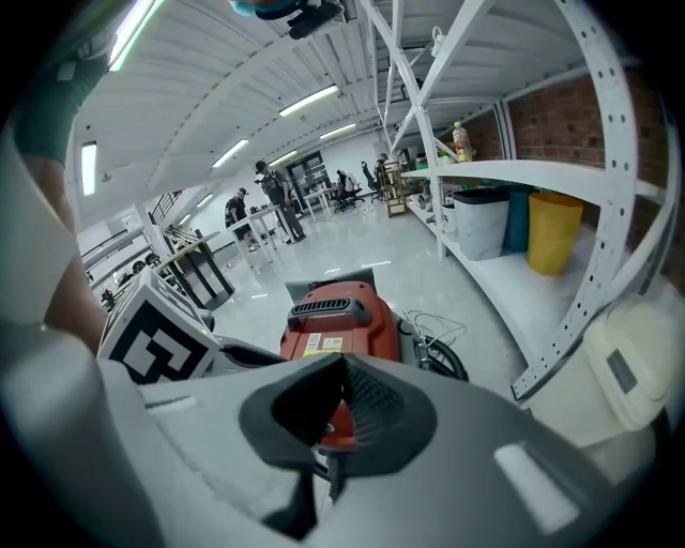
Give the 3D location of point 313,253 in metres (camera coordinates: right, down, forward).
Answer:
(-0.401, -0.276, 2.090)

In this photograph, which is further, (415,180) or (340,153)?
(340,153)

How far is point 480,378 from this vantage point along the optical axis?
0.38 metres

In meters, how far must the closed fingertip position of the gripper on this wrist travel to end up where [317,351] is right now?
0.14

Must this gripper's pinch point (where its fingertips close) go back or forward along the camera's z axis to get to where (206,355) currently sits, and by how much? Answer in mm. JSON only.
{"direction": "back", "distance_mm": 29}

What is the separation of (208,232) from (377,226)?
6.00 m

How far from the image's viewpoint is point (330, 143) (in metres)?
4.80

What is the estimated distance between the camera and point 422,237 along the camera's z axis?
1.45 meters

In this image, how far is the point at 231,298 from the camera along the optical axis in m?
1.71

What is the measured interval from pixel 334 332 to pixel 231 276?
3016mm

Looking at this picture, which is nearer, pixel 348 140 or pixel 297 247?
pixel 297 247

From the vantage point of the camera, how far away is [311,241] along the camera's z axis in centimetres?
263.9

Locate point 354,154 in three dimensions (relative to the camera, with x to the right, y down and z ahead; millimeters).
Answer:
(406, -4288, 5008)

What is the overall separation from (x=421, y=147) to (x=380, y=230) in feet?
6.20

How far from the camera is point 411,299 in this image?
83.3 centimetres

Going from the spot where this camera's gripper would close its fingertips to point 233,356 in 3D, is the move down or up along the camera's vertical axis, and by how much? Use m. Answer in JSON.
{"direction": "down", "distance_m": 0.041}

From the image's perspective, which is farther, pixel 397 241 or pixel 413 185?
pixel 413 185

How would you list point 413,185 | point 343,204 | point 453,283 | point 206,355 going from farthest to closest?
point 343,204, point 413,185, point 453,283, point 206,355

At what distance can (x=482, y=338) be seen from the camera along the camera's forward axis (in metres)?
0.49

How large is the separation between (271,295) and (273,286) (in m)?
0.20

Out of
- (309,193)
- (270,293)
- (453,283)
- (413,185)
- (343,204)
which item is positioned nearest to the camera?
(453,283)

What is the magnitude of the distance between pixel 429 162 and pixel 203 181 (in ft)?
20.29

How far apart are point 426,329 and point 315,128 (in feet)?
20.07

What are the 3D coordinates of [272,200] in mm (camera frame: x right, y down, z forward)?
(-1254, -1296, 2570)

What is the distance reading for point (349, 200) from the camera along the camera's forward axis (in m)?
5.08

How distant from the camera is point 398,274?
1070 mm

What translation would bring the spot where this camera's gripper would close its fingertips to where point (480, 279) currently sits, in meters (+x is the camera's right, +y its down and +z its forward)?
(0.576, -0.029, 0.448)
